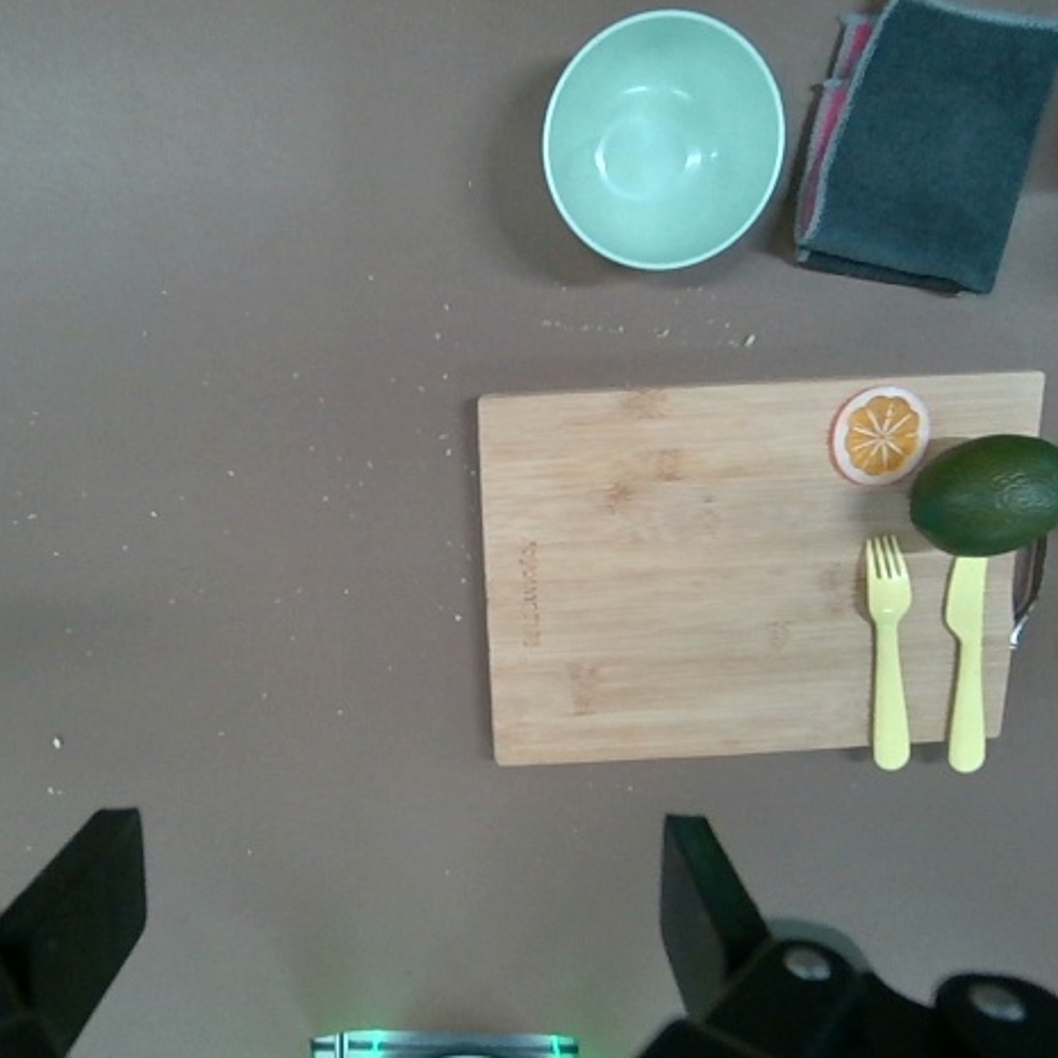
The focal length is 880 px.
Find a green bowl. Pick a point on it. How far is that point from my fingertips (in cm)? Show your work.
Where the fingertips would meet: at (411, 836), depth ≈ 16.4 cm
Green bowl: at (663, 119), depth ≈ 46.3 cm
Forward = object depth - fingertip depth = 46.3 - 16.4 = 29.9 cm
Right of the fingertips ≈ 11.3 cm
Down from the fingertips ≈ -26.9 cm
Distance = √(forward² + right² + down²) = √(29.9² + 11.3² + (-26.9)²) = 41.8 cm
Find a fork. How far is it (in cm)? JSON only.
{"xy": [890, 592], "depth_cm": 52.3}
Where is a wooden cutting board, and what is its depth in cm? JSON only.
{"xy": [674, 529], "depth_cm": 52.3}
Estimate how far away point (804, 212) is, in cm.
47.5
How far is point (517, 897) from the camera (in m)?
0.608
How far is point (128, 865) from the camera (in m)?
0.146
